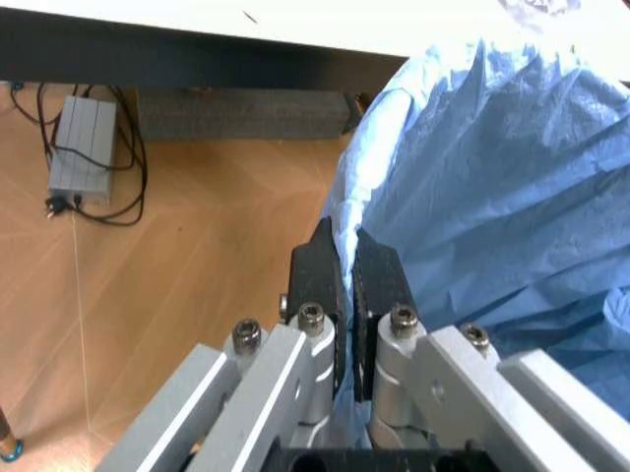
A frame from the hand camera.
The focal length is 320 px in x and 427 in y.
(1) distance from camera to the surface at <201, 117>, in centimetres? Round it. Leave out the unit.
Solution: 104
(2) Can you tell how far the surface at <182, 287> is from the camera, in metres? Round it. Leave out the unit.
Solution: 0.87
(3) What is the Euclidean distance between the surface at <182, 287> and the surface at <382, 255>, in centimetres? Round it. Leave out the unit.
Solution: 86
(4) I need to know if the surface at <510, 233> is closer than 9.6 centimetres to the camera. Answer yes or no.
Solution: no
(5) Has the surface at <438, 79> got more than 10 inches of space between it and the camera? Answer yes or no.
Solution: no
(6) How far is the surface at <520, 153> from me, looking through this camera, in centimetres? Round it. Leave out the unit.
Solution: 17
